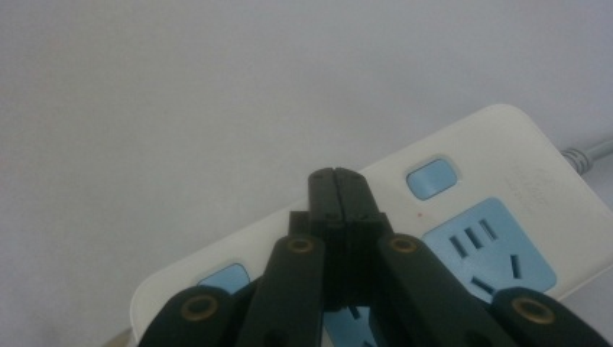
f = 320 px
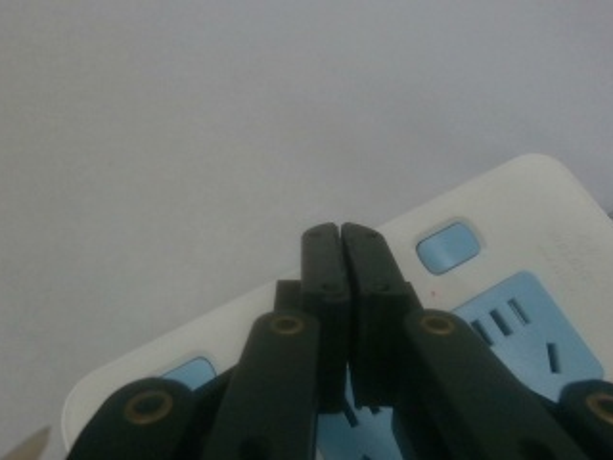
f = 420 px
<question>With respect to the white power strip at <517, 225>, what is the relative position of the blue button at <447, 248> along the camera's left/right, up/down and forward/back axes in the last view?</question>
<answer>Left 2.2 cm, down 0.7 cm, back 0.3 cm.</answer>
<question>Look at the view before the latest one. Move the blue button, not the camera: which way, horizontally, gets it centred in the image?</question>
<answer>Left.</answer>
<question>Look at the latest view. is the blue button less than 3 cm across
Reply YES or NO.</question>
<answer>YES.</answer>
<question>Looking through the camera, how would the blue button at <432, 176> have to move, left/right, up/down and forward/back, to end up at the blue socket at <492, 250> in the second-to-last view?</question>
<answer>Right 1.7 cm, down 2.5 cm, back 1.0 cm.</answer>
